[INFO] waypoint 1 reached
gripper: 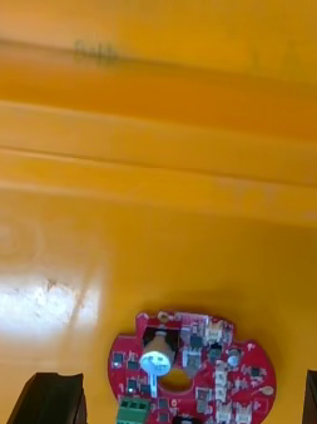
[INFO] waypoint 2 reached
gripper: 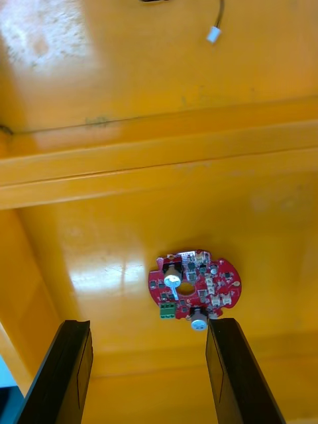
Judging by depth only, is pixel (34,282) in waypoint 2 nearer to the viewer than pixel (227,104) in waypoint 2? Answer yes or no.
no

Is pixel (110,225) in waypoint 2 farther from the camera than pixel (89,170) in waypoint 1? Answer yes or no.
yes

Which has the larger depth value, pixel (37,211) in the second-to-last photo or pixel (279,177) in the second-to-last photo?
pixel (37,211) in the second-to-last photo

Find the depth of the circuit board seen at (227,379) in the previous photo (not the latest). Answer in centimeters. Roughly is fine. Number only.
27

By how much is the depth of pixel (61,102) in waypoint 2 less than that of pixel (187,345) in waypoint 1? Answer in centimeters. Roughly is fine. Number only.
7

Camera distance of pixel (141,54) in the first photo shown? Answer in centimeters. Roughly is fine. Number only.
20

